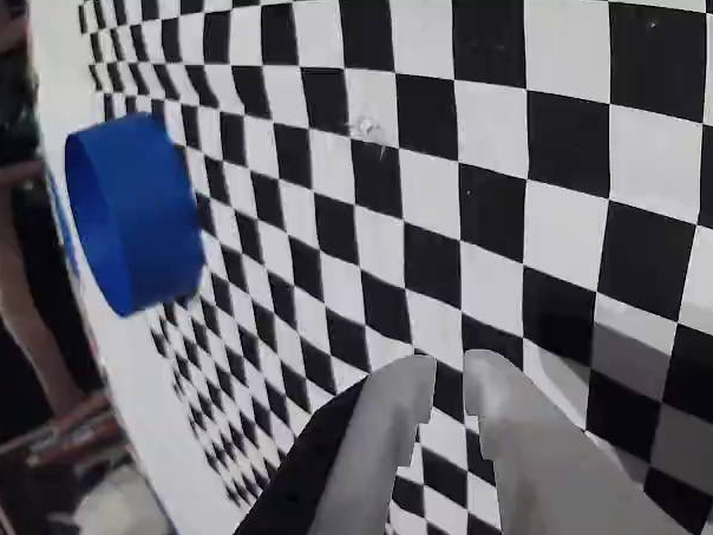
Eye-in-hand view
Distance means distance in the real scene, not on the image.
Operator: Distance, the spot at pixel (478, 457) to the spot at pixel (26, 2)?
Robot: ~55.0 cm
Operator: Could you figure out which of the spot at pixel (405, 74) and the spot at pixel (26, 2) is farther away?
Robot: The spot at pixel (26, 2) sits farther back.
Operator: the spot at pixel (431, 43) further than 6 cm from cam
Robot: Yes
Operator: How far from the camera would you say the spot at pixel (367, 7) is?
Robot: Its depth is about 15.2 cm.
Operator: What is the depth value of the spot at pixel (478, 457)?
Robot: Somewhere near 18.6 cm.
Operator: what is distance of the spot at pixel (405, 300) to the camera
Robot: About 18.3 cm.
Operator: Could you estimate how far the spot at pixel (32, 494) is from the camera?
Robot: It's 124.0 cm away.
